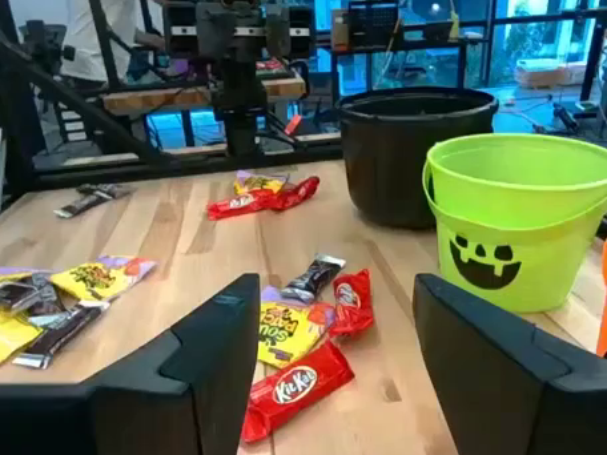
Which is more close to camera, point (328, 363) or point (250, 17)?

point (328, 363)

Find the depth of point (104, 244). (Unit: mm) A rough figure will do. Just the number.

516

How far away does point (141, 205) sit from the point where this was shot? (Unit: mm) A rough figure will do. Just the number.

619

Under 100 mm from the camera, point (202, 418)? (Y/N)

Y

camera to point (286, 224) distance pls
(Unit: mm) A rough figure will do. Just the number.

531

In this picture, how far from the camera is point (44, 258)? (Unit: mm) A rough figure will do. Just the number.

492

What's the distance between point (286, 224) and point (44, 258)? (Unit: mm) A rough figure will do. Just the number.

280

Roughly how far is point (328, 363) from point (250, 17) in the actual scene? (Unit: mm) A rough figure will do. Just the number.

423

